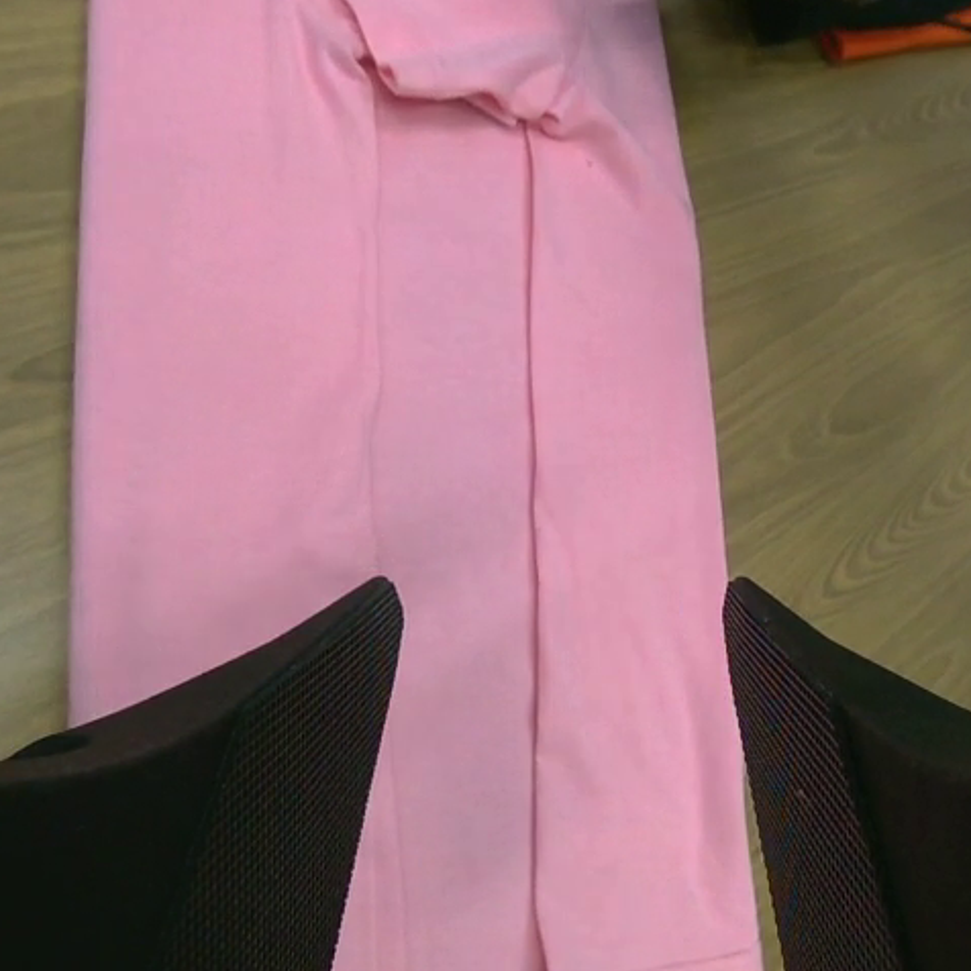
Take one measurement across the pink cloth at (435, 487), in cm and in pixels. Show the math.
Actual size: about 25.0 cm
Edge pixels: (76, 487), (717, 487)
Size in the image = 717 - 76 = 641 px
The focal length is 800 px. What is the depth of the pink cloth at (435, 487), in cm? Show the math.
Distance = focal length * actual size / size in the image = 800 * 25.0 / 641 = 31.2 cm
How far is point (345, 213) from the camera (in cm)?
29.7
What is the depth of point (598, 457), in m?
0.339
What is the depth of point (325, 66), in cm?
30.3
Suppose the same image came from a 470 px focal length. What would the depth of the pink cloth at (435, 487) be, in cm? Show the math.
Distance = focal length * actual size / size in the image = 470 * 25.0 / 641 = 18.3 cm
